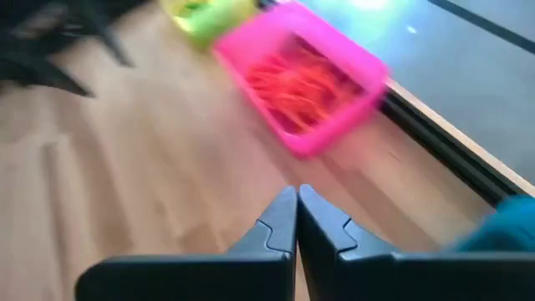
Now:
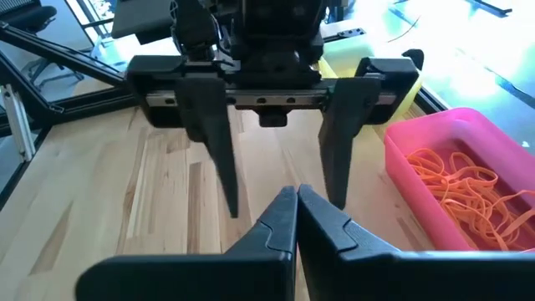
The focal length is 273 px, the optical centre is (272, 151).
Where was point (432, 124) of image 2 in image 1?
[264, 26]
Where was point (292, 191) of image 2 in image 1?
on the gripper
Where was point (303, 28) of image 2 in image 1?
moved
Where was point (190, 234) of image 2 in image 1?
[54, 218]
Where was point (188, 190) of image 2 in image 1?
[44, 174]
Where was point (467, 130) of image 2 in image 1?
[300, 23]
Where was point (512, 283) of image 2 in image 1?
on the gripper
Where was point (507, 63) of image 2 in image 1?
out of view
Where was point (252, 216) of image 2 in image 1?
[115, 177]
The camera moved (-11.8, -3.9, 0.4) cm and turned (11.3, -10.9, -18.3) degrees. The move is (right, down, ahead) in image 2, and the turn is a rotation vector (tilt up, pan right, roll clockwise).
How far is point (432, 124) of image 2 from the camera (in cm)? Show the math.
Same point in image 1: (264, 26)
Lens distortion: small
With the camera's turn undone = (264, 26) rotated by (-11.3, 10.9, 18.3) degrees = (344, 95)
Parallax in x = 344 - 432 = -88 px
Pixels from centre = 344 - 272 = 72 px
Depth = (focal length * move right - pixels from centre * move ahead) / parallax = (273 * (-11.8) - 72 * 0.4) / (-88) = (-3221.4 - 28.8) / (-88) = -3250.2 / (-88) = 36.9 cm
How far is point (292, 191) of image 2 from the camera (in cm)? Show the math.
Same point in image 1: it moves with the camera, so can't triangulate
Depth by eye ≈ 9.7 cm
